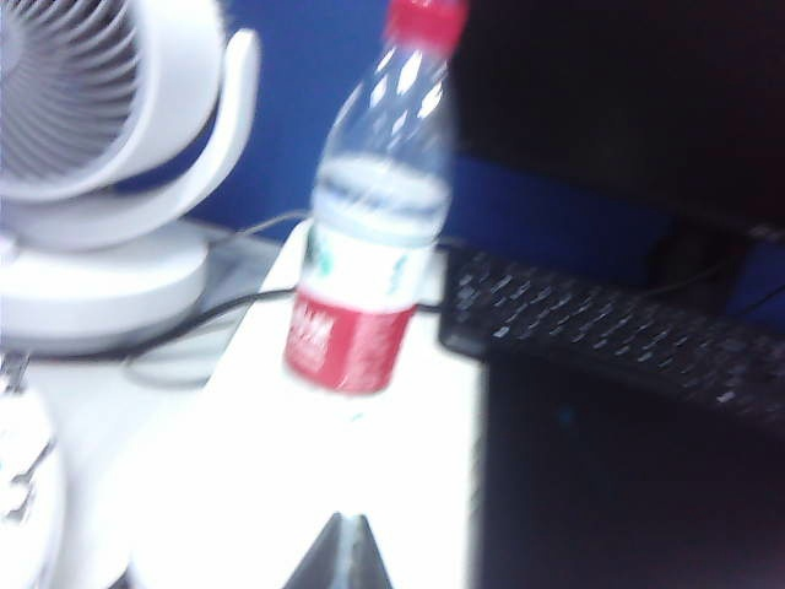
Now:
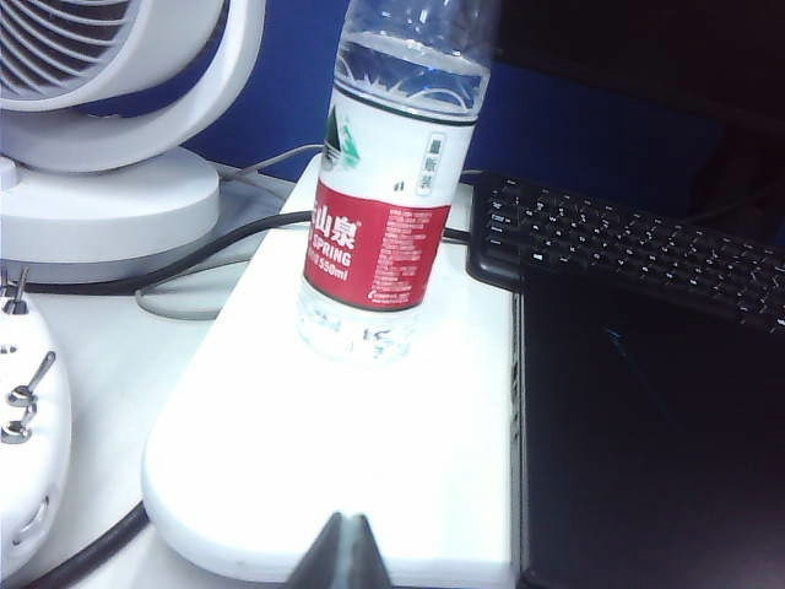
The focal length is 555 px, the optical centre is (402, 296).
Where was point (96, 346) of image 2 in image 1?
[84, 416]
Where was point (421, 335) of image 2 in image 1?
[388, 412]
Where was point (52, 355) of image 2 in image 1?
[52, 440]
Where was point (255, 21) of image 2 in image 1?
[247, 116]
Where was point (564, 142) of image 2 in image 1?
[530, 219]
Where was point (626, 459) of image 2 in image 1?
[564, 539]
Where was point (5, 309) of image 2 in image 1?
[7, 388]
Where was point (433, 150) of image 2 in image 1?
[397, 264]
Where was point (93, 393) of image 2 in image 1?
[81, 464]
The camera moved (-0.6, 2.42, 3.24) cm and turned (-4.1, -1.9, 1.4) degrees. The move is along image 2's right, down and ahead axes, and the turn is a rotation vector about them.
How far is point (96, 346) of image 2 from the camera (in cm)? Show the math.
In image 1: (84, 416)
Lens distortion: small
With the camera's turn undone = (84, 416) rotated by (4.1, 1.9, -1.4) degrees = (114, 380)
Disparity in y = 380 - 346 = 34 px
Pixels from centre = 380 - 296 = 84 px
Depth = (focal length · move down - pixels from centre · move ahead) / disparity = (555 · 2.42 - 84 · 3.24) / 34 = (1343.1 - 272.16) / 34 = 1070.94 / 34 = 31.5 cm
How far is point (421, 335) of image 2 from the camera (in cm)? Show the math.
In image 1: (388, 412)
Lens distortion: small
With the camera's turn undone = (388, 412) rotated by (4.1, 1.9, -1.4) degrees = (409, 371)
Disparity in y = 371 - 335 = 36 px
Pixels from centre = 371 - 296 = 75 px
Depth = (focal length · move down - pixels from centre · move ahead) / disparity = (555 · 2.42 - 75 · 3.24) / 36 = (1343.1 - 243) / 36 = 1100.1 / 36 = 30.6 cm
